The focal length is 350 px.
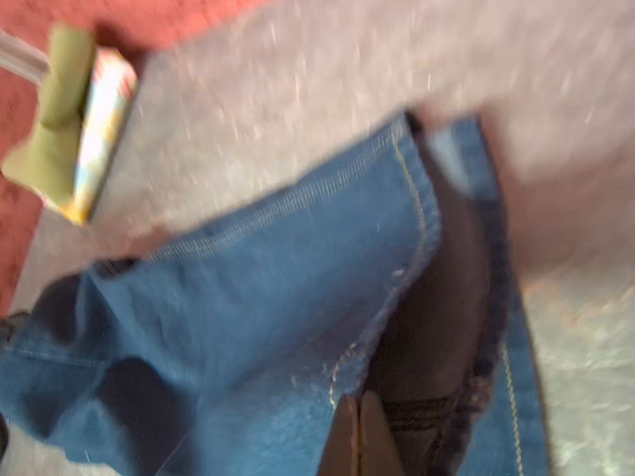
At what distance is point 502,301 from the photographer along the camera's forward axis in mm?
192

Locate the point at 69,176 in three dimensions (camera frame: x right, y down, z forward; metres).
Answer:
(-0.349, -0.083, 0.537)

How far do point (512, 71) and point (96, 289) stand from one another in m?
0.397

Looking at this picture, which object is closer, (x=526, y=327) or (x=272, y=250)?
(x=526, y=327)

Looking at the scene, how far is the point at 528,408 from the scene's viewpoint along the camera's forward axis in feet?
0.592

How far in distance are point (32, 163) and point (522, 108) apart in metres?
0.614

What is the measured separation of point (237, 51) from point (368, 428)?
0.440 meters

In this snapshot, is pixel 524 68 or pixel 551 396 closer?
pixel 551 396

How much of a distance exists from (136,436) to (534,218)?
324mm

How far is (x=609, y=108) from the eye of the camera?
18.6cm

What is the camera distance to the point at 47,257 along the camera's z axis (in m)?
0.593

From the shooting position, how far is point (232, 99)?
1.344 ft

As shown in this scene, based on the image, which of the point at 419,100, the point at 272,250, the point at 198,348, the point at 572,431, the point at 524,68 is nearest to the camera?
the point at 572,431

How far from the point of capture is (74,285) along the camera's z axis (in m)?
0.369

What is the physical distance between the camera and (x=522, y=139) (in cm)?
21.2

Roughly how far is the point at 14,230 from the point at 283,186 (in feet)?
2.021

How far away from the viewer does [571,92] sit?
0.656 feet

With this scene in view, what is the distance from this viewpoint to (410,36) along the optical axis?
0.281 m

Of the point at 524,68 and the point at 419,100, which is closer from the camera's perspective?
the point at 524,68

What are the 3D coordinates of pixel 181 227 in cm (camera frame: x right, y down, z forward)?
(-14.7, -1.2, 40.7)

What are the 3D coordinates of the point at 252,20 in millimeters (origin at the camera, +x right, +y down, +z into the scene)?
(-77, -246, 423)

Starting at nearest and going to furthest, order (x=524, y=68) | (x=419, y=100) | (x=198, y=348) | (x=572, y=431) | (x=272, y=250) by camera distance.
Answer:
1. (x=572, y=431)
2. (x=524, y=68)
3. (x=419, y=100)
4. (x=272, y=250)
5. (x=198, y=348)

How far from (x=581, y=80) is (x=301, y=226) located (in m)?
0.210
